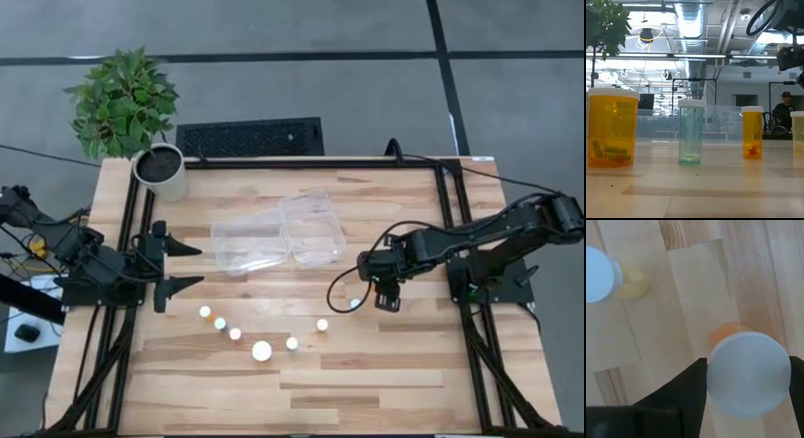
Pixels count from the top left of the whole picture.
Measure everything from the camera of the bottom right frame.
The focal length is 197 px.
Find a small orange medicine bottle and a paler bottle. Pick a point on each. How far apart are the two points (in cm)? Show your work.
Small orange medicine bottle: pixel (748, 373), depth ≈ 10.0 cm
Paler bottle: pixel (586, 274), depth ≈ 9.1 cm
Gap in the image plane ≈ 9.1 cm
Depth gap = 10.0 − 9.1 = 0.9 cm
Straight-line distance = √(gap in the image plane² + depth gap²) = √(9.1² + 0.9²) = 9.1 cm
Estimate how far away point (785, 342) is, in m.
0.165
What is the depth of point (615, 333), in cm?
16.0
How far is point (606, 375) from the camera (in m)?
0.167
